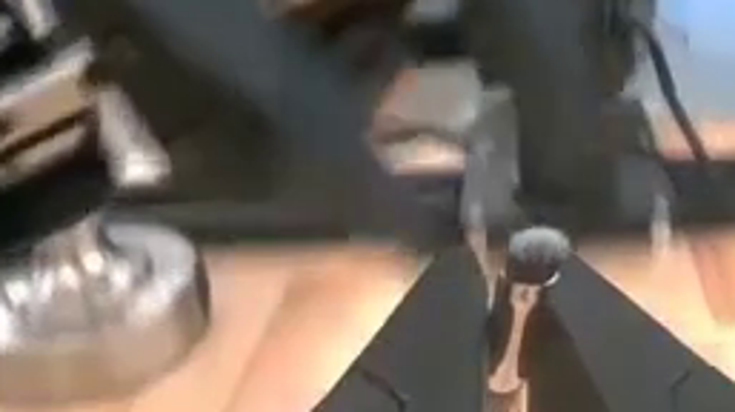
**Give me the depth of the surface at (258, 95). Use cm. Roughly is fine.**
14 cm

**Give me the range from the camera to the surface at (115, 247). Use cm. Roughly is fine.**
51 cm

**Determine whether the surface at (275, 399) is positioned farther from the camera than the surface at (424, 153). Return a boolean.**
false

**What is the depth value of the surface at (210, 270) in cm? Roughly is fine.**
57 cm

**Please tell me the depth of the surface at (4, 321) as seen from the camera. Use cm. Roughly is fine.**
48 cm

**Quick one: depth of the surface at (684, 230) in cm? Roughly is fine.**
54 cm

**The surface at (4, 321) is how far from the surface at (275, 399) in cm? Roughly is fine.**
15 cm

